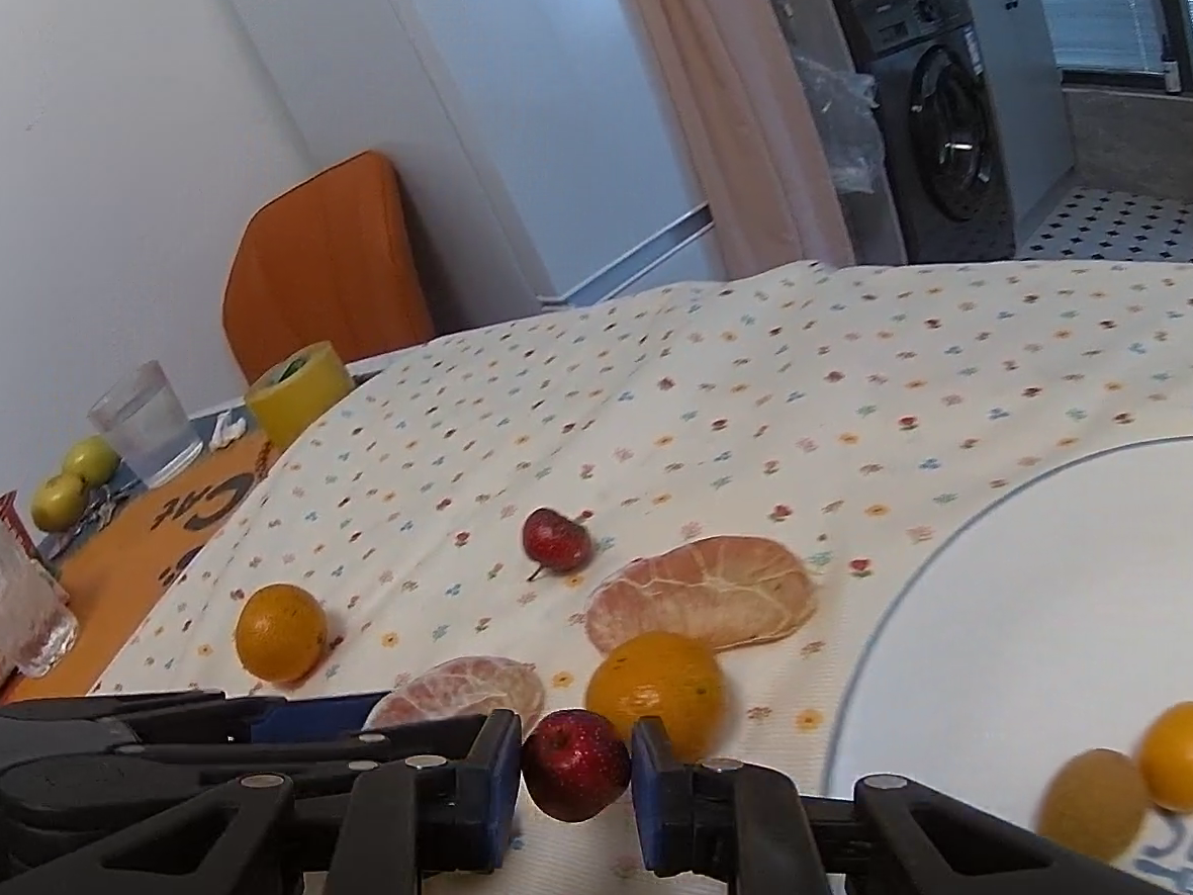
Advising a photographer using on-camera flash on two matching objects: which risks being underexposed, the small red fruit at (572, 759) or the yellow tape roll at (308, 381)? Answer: the yellow tape roll
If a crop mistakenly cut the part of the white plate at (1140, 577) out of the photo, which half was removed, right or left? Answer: right
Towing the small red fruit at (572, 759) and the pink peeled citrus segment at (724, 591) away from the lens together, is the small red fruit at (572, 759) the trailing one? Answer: yes
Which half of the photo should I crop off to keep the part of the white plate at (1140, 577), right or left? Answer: left
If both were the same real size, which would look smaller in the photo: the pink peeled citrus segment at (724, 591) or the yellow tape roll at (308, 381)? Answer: the yellow tape roll
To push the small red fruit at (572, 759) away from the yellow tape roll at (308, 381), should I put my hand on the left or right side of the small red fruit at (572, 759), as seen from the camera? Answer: left
